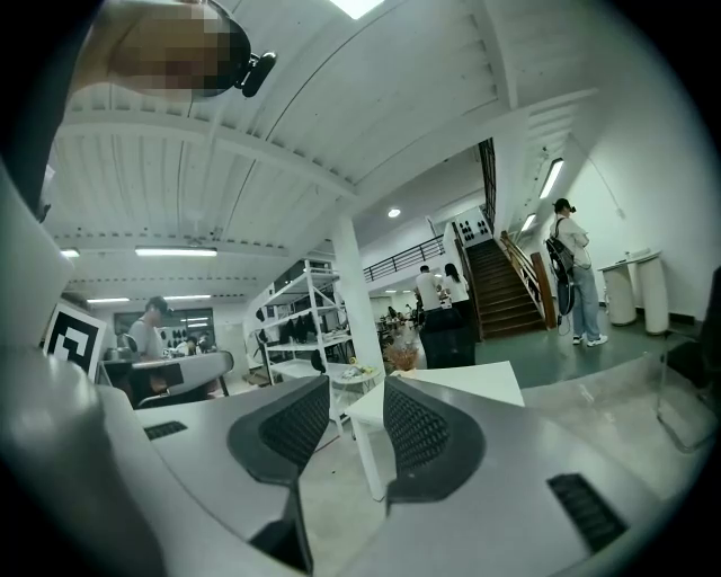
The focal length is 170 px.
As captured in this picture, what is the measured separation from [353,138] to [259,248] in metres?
2.273

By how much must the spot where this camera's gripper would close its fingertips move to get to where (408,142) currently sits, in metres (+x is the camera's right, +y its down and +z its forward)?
(0.516, -1.578, 1.281)

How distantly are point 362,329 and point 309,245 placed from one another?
164.1 centimetres

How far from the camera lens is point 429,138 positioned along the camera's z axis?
1.299 m

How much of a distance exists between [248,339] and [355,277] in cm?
459.0

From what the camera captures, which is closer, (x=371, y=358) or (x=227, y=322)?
(x=371, y=358)

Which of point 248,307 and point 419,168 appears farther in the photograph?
point 248,307

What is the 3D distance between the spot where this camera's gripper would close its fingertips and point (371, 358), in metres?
1.919

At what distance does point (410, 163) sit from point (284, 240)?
2.296 m

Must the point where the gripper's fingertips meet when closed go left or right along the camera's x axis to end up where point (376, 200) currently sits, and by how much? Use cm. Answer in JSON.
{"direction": "right", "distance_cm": 22.9}

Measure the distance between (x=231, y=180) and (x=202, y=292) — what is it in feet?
13.687

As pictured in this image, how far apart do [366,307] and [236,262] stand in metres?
2.859

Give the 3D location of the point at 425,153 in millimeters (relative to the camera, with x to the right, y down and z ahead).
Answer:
(671, -1385, 1382)

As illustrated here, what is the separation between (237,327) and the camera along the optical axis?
14.980 ft

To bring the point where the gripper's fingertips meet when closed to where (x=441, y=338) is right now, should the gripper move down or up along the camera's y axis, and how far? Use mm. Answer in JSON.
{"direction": "down", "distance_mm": 374}

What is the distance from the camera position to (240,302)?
15.774ft

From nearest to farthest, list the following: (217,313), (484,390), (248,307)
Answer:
(484,390) < (217,313) < (248,307)

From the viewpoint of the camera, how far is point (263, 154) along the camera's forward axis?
1.066 meters

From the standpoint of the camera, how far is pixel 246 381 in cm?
396.3

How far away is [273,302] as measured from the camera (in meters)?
2.796

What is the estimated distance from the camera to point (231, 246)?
7.657 ft

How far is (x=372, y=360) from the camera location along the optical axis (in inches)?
74.04

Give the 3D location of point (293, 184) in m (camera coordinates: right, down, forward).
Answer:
(-0.735, -1.204, 1.670)

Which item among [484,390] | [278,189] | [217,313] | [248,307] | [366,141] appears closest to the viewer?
[484,390]

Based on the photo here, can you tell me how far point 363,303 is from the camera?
2.023 meters

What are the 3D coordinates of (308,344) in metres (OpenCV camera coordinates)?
(-0.628, 0.663, 2.019)
